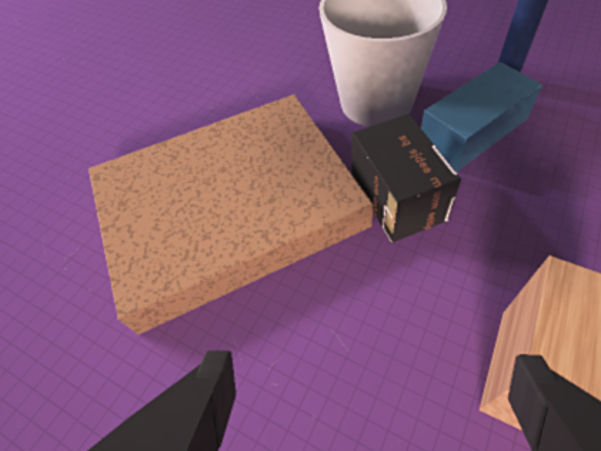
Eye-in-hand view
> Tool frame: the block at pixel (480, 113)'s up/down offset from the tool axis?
A correction of 1.9 inches up.
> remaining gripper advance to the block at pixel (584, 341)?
Close to 1.5 inches.
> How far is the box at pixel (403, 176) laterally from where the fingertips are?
Something like 1.2 inches right.
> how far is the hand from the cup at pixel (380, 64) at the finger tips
approx 8.8 inches
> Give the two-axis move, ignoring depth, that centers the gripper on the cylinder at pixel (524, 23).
Jog 5.3 inches right and 4.4 inches up.
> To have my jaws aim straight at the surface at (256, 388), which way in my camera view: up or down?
The answer is down.
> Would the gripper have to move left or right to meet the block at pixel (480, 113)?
It's right for the block at pixel (480, 113).
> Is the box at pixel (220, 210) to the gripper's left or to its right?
Should be left.
